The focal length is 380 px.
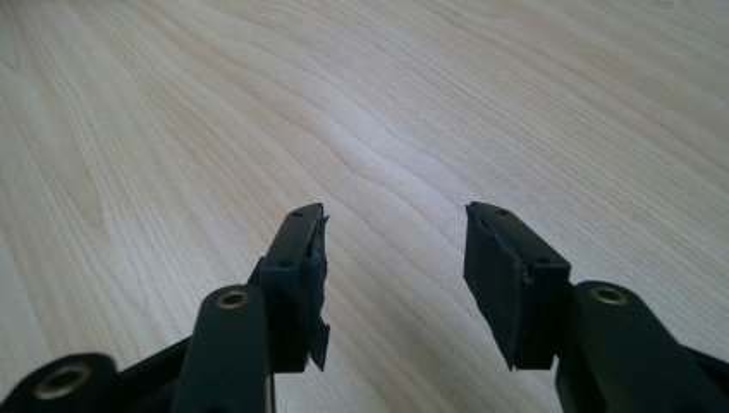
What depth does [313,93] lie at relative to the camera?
0.199 meters

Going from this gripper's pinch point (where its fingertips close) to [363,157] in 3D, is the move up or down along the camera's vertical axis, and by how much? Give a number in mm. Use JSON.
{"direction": "up", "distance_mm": 30}

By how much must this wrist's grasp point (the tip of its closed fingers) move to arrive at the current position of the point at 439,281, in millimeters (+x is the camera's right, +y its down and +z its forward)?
(21, 24, 38)

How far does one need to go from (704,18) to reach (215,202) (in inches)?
10.57

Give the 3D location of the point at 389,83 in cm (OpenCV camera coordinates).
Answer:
(1.3, -6.5, 19.7)

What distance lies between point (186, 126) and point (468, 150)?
146mm

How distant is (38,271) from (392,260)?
16.0cm

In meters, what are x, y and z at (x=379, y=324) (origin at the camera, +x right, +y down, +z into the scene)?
(0.006, 0.046, 0.145)

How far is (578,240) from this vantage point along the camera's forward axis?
15.2 cm

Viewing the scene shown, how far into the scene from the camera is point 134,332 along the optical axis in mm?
152

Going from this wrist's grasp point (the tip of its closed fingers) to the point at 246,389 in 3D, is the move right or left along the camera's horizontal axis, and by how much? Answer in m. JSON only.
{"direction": "left", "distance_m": 0.024}

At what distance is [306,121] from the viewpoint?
191 mm

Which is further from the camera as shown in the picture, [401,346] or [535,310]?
[401,346]

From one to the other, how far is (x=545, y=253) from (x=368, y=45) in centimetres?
17.3

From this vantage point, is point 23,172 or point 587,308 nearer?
point 587,308

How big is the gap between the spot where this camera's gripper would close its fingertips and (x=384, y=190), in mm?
59

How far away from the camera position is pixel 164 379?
63 millimetres

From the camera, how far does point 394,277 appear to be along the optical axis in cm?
15.2

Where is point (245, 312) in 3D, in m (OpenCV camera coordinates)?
(-0.021, 0.018, 0.064)

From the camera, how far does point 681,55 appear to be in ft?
0.616

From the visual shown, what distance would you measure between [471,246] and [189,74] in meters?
0.193

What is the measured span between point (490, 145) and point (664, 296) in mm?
90

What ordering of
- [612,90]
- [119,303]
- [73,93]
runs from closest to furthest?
[119,303], [612,90], [73,93]

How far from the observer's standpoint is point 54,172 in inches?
7.57

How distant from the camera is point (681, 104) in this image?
176 millimetres

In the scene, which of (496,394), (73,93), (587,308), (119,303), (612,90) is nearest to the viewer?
(587,308)

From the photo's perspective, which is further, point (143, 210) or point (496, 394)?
point (143, 210)
